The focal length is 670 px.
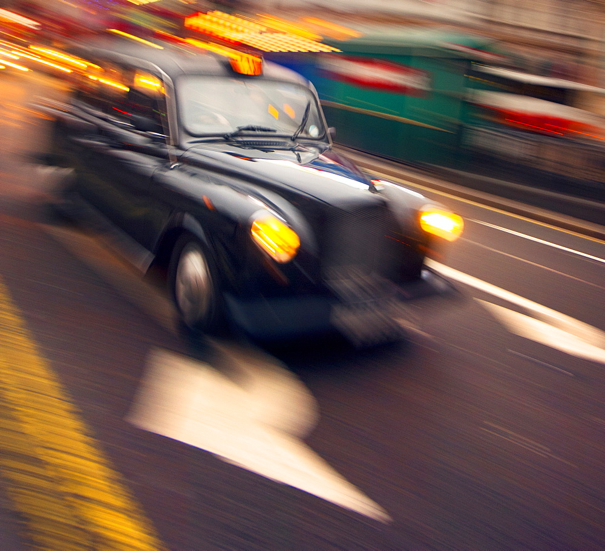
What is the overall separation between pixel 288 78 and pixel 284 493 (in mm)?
3455

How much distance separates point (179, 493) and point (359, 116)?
35.8 ft

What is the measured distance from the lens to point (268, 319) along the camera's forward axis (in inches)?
140

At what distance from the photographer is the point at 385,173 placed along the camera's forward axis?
36.6 ft

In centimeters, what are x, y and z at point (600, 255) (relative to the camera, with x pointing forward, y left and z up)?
(765, -341, 23)

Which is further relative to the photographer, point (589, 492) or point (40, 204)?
point (40, 204)

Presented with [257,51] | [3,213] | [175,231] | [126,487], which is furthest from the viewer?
[257,51]

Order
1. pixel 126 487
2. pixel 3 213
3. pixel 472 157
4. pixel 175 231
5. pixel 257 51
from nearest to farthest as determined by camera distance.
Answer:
pixel 126 487 < pixel 175 231 < pixel 3 213 < pixel 472 157 < pixel 257 51

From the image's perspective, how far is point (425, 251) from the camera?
4.27m

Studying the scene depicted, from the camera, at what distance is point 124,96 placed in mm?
4879

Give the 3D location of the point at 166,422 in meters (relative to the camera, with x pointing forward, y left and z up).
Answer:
(3.05, 0.62, -0.67)

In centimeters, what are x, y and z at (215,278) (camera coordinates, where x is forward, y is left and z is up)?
(371, 48, -2)

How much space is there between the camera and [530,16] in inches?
825

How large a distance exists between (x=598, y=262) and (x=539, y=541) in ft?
17.7

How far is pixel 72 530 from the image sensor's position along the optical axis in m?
2.29

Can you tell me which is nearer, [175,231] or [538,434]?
[538,434]

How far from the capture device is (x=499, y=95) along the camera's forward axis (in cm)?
1070

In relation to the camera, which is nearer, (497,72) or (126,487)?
(126,487)

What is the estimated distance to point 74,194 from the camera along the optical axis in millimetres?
5523

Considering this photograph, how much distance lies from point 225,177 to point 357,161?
26.1ft

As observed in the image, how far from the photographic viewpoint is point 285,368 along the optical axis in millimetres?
3725

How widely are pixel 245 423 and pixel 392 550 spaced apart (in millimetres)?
967

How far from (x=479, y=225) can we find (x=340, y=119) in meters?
5.56
